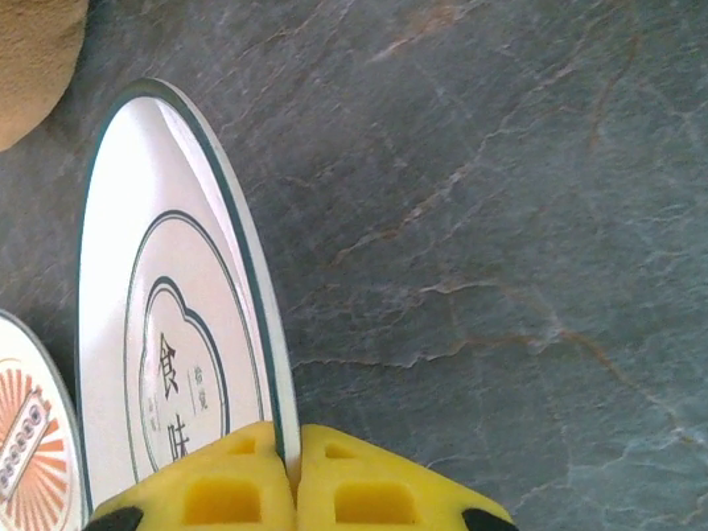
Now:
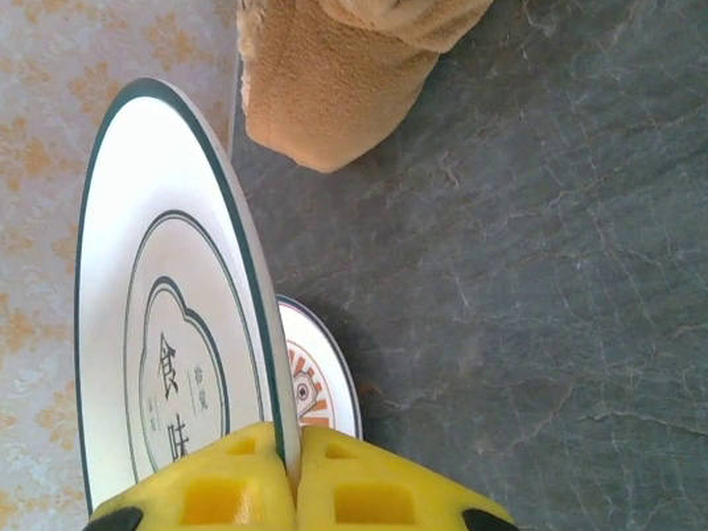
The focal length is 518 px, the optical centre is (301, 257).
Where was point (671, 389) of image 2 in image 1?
[344, 319]
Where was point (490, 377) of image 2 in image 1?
hidden
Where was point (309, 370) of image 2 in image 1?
[39, 387]
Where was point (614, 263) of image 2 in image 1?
[278, 193]
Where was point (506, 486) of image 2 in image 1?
hidden
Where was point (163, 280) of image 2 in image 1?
moved
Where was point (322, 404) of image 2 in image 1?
[56, 423]
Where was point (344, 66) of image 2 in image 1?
out of view
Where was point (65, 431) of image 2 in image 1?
out of view
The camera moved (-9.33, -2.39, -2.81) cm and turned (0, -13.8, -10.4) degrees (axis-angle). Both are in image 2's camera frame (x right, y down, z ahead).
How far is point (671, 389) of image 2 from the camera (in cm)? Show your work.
In image 1: (344, 319)
Lens distortion: small
Corrected for the turn = (344, 319) rotated by (0, 13.8, 10.4) degrees = (461, 341)
Parallax in x = 461 - 671 = -210 px
Pixels from centre = 461 - 301 = 160 px
Depth = (focal length * move right - pixels from centre * move ahead) / parallax = (518 * (-9.33) - 160 * (-2.81)) / (-210) = (-4832.94 - (-449.6)) / (-210) = -4383.34 / (-210) = 20.9 cm
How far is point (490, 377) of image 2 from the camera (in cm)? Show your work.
In image 1: hidden, so can't triangulate
Depth by eye ≈ 26.0 cm
